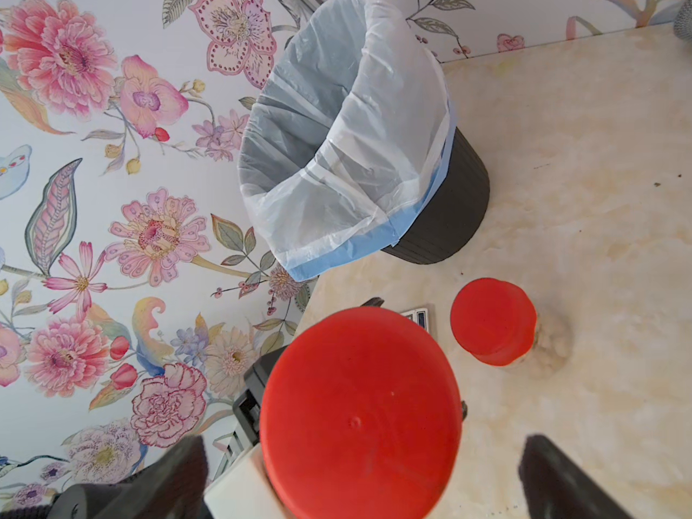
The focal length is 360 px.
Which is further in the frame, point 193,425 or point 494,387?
point 193,425

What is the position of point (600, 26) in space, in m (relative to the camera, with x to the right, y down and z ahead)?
(0.318, -0.271, 0.434)

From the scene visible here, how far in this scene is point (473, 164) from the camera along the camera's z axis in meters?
0.462

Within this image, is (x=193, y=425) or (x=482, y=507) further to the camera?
(x=193, y=425)

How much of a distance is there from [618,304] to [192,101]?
643 millimetres

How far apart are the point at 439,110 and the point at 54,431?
736 mm

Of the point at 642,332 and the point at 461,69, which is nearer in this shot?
the point at 642,332

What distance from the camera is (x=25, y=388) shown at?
57.6 cm

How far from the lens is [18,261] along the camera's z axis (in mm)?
534

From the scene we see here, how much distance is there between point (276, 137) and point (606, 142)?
406mm

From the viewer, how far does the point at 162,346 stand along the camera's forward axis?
2.215 feet

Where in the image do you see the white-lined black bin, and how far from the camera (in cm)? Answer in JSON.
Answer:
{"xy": [450, 209], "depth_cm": 44.3}

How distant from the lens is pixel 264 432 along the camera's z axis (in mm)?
111

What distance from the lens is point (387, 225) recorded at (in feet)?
1.277

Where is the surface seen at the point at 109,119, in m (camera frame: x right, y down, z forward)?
(-0.346, -0.192, 0.549)

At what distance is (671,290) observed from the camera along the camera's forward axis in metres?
0.321

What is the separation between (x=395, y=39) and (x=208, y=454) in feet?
2.646

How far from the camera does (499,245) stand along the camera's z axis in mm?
466
